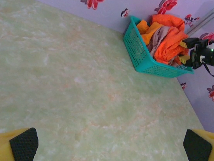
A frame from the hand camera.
(1) Report the depth value at the pale green tabletop at pixel (81, 87). (Unit: inches)
Solution: 16.8 inches
(2) Is the surface at (199, 10) in excess of 70 inches from the lens? (Y/N)
Solution: N
(3) how about the surface at (212, 52), is it farther than 46 inches from the camera
(Y/N)
Solution: N
(4) Give me the depth of the surface at (124, 144). (Unit: inches)
Solution: 16.1 inches
(5) Which object has the greater depth, the surface at (210, 123) or the surface at (7, 9)?
Solution: The surface at (210, 123)
(6) What's the depth to the surface at (48, 116) (inches)?
Solution: 13.2 inches
(7) Quick one: depth of the surface at (114, 113) (inches)?
Solution: 17.6 inches
